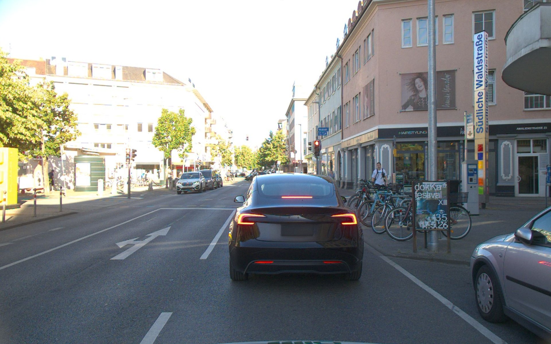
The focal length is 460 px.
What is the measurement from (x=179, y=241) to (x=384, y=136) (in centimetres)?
1942

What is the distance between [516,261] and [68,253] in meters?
7.80

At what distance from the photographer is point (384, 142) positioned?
27.3 metres

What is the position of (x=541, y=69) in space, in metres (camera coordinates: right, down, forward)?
(6.16, -2.24, 10.91)

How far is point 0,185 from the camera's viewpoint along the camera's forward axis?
19.1m

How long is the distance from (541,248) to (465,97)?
78.3 feet

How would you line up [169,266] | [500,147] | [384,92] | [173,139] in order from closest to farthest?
[169,266], [500,147], [384,92], [173,139]

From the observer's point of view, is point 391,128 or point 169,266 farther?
point 391,128

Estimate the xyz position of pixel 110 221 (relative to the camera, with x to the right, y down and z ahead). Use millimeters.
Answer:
(-5419, 1599, 14809)

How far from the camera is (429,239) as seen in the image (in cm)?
1003

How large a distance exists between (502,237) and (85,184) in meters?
35.8

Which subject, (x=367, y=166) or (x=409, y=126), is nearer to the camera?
(x=409, y=126)

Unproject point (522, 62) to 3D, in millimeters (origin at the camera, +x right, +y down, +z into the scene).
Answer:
(5342, -2242, 10223)

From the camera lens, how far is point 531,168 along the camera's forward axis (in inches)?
1059

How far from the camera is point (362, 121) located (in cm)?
3187

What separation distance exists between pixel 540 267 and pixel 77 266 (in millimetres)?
6650

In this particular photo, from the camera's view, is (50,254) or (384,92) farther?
(384,92)

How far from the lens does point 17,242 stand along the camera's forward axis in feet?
35.6

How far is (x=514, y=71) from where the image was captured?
11.1m

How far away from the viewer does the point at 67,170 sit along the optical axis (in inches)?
1639

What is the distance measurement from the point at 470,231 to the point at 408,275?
3.92 metres

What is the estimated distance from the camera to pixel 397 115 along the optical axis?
2711 centimetres

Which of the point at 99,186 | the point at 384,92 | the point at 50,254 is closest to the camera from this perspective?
the point at 50,254
